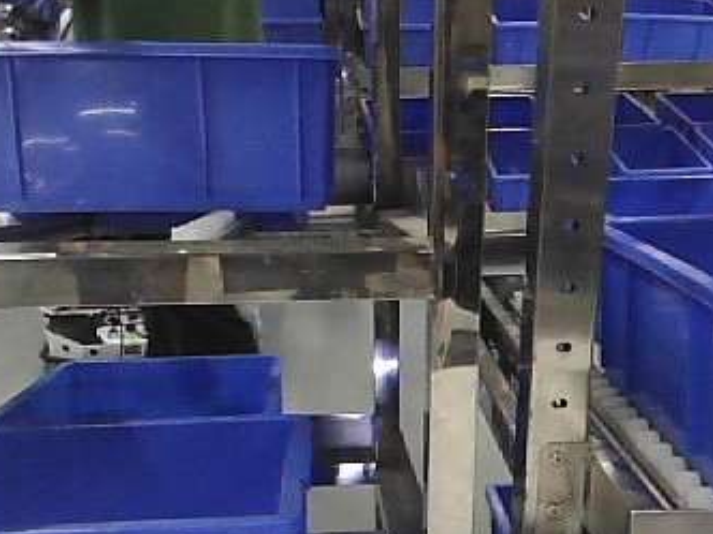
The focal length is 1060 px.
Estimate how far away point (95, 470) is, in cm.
116.1
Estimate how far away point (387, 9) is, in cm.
137.5
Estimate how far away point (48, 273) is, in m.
0.749
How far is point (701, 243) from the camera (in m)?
1.160
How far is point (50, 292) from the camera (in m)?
0.756
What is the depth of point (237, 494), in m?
1.171
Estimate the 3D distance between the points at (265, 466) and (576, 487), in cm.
41.8
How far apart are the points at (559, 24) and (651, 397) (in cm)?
38.5
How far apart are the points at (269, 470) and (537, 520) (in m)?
0.392
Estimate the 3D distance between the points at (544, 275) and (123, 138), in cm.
54.8
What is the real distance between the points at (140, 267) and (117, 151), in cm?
42.9
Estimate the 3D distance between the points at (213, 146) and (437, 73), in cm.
47.8
